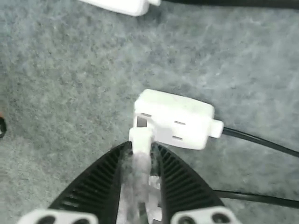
Determine whether the surface at x=78, y=32 or the plug near x=138, y=154 is closer to the camera.

The plug near x=138, y=154.

distance from camera to the surface at x=143, y=180? Roughly is fine.

11 centimeters.

camera to the socket near x=177, y=119 distance pls
Roughly is fine.

14 centimeters.

Is the surface at x=126, y=81 more in the foreground than the surface at x=223, y=18? (yes/no)

No.

The surface at x=257, y=58 vs the surface at x=181, y=154: is the first one nearer the camera? (yes/no)

Yes.

